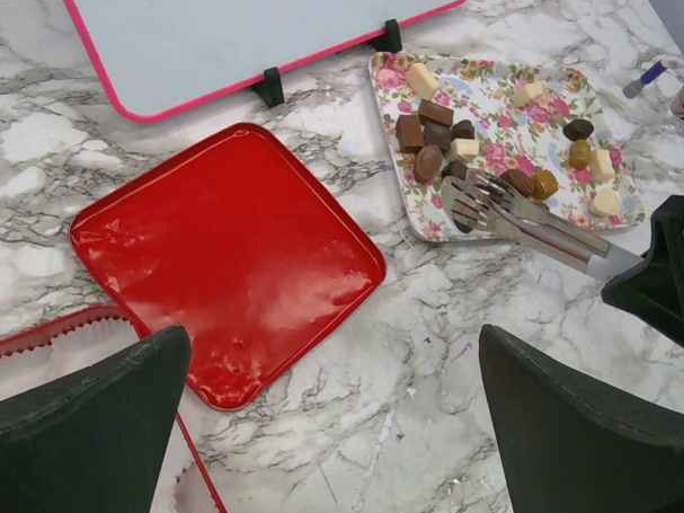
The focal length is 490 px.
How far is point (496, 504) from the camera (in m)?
0.384
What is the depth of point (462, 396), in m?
0.408
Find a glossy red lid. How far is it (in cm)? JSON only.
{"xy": [223, 246], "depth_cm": 38.2}
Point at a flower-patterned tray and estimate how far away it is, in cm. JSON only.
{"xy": [522, 139], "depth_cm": 53.5}
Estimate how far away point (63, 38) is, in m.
0.405
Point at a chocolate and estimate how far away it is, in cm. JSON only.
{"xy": [433, 113], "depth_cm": 48.4}
